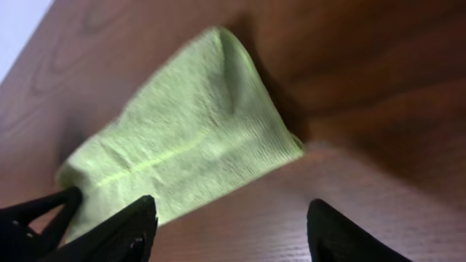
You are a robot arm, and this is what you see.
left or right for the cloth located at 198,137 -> Left, that's it.
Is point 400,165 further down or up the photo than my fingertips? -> Point 400,165 is further up in the photo.
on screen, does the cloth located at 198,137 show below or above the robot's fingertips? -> The cloth located at 198,137 appears above the robot's fingertips in the picture.
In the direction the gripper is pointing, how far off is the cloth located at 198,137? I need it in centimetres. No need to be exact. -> It's 9 cm.
